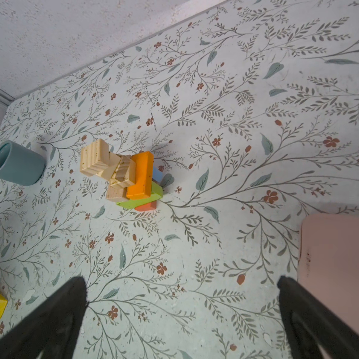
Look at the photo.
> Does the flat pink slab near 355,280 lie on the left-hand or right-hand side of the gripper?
Right, judging by the image.
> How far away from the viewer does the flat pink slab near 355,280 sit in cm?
Approximately 16.1cm.
